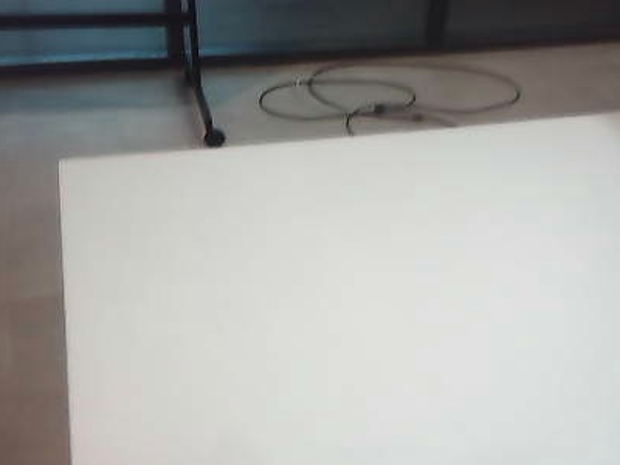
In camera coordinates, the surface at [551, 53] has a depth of 3.153 meters.
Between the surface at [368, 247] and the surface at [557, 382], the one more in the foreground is the surface at [557, 382].
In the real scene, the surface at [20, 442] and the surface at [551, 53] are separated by 2.697 meters, point to point.
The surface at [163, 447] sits 0.416 meters from the camera.
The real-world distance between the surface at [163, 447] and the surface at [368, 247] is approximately 0.248 meters.
